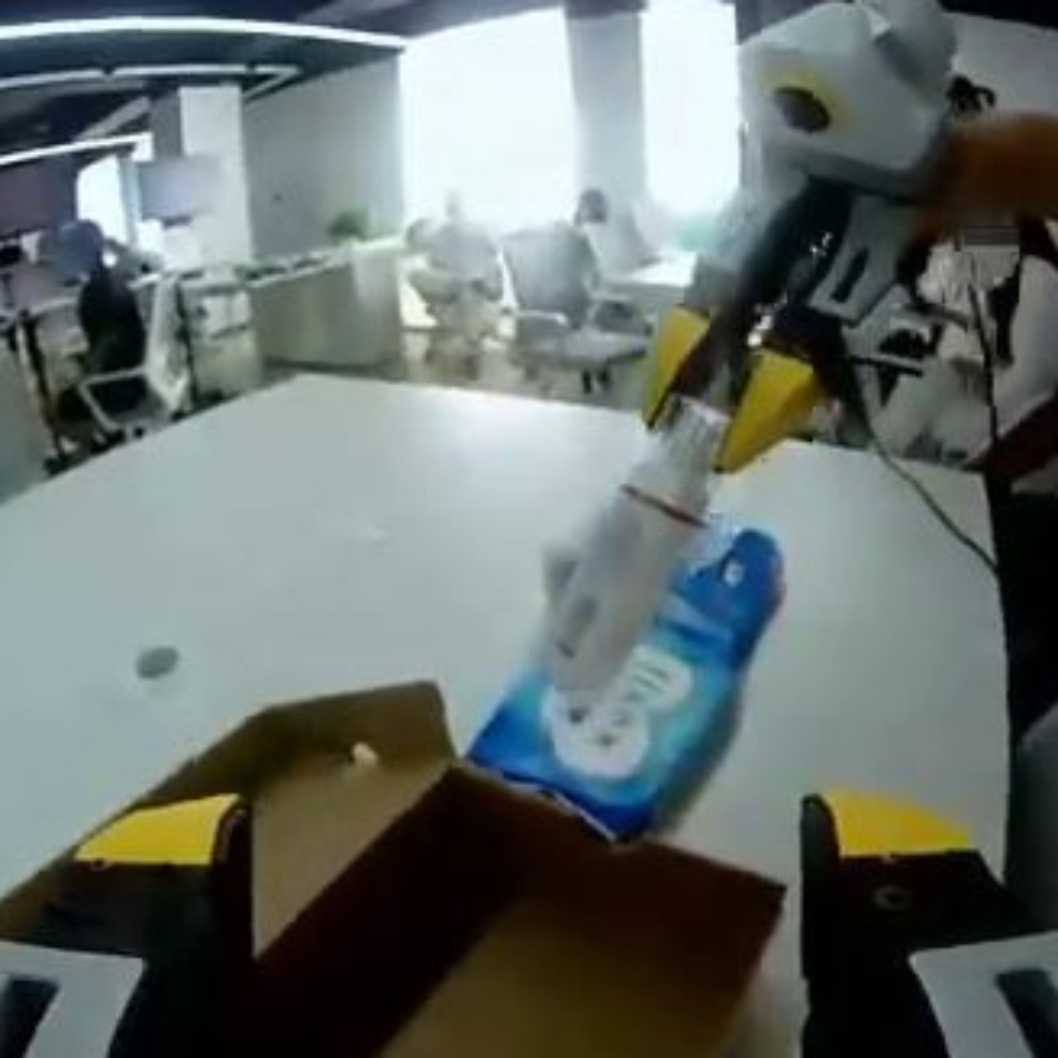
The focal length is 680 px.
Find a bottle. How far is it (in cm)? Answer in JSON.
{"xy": [649, 524], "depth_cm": 24.5}
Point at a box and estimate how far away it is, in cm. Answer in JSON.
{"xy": [491, 1024], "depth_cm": 23.8}
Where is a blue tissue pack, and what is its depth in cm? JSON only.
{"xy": [614, 759], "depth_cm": 35.4}
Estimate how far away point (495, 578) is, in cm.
58.6
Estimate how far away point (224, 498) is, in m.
0.767
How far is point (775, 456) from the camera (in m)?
0.800
